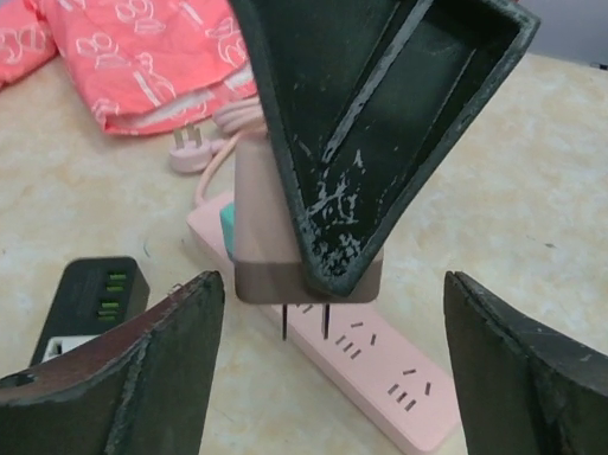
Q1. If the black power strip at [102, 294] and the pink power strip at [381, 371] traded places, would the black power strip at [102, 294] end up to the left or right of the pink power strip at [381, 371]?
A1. right

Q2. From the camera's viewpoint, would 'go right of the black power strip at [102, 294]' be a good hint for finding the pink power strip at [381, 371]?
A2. yes

